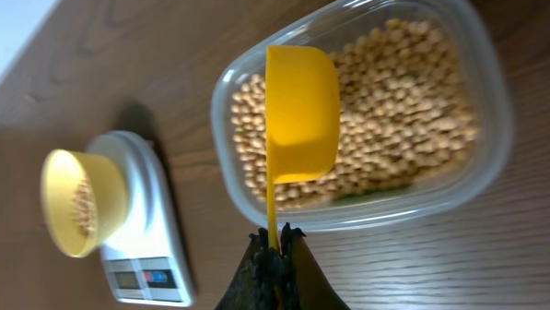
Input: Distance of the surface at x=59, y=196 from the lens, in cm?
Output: 36 cm
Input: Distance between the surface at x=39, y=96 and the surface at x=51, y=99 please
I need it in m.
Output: 0.05 m
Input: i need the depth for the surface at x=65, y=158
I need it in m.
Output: 0.33 m
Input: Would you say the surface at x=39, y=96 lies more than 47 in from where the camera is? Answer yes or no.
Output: No
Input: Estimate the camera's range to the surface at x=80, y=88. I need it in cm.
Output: 45 cm
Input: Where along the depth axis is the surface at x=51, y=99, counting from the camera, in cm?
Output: 51 cm
